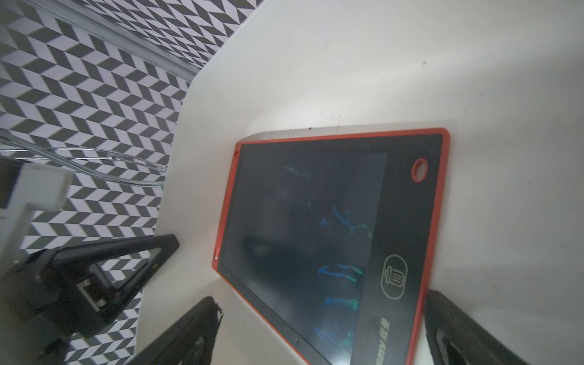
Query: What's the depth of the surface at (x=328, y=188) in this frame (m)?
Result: About 0.147 m.
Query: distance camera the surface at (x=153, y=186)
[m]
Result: About 0.532 m.
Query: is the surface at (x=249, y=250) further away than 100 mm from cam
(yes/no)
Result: Yes.
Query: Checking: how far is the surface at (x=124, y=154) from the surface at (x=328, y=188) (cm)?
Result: About 56.1 cm.
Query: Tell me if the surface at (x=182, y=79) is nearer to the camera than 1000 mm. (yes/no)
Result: Yes.
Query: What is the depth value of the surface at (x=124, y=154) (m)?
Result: About 0.486 m.
